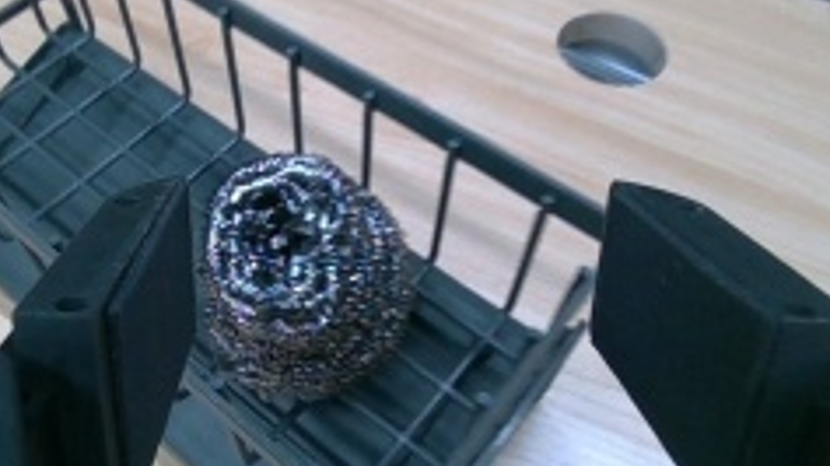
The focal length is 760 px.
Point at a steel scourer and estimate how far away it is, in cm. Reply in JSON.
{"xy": [306, 271], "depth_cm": 17.2}
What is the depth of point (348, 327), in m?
0.18
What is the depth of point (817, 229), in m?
0.29
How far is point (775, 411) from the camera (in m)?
0.07
